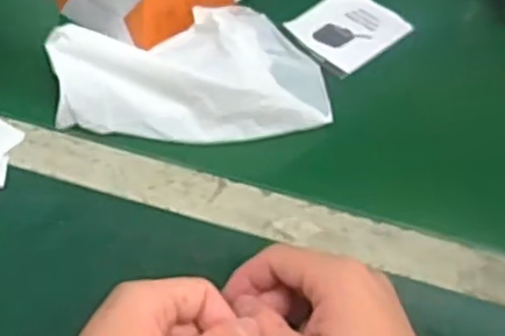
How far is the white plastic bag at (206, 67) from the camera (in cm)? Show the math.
Edges: (56, 107), (324, 78)
True size: about 18.5 cm
Size in the image = sqrt((324 - 56)^2 + (107 - 78)^2) = 270 px
Focal length: about 760 px
Depth = focal length * true size / size in the image = 760 * 18.5 / 270 = 52.1 cm
